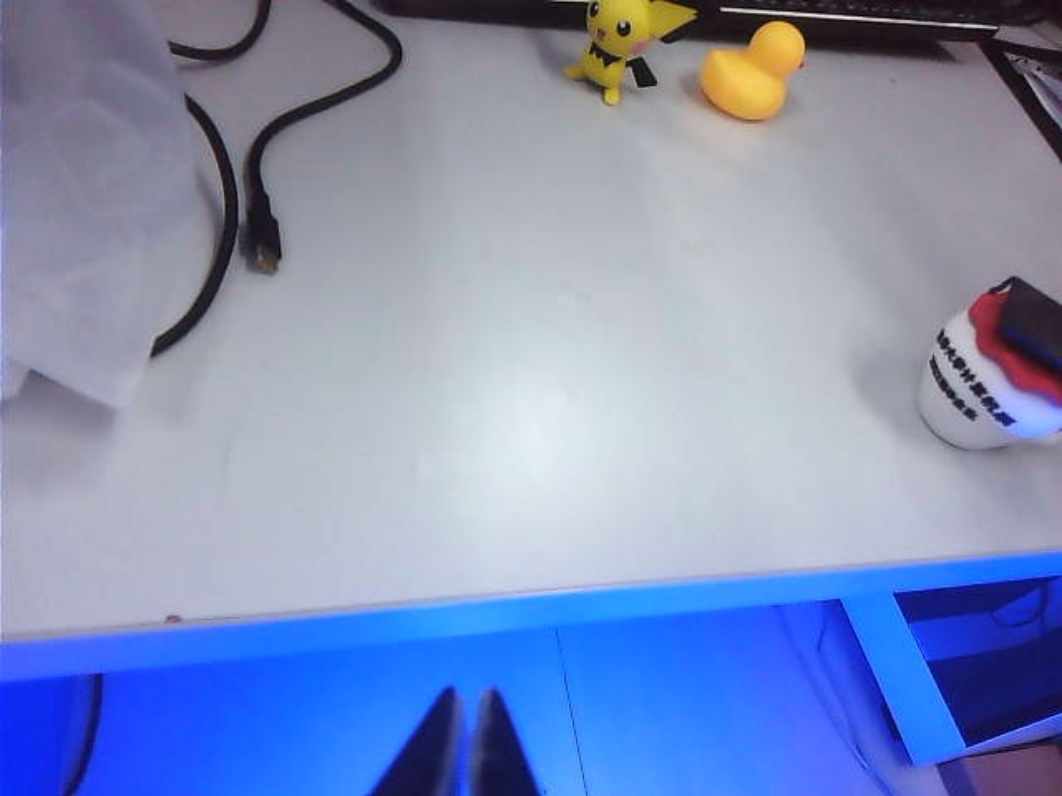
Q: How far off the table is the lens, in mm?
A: The camera is at 191 mm.
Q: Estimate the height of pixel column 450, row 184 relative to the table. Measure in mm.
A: Its height is 0 mm.
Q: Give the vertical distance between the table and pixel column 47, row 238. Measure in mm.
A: It's 31 mm up.
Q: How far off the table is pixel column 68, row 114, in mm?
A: Its height is 34 mm.
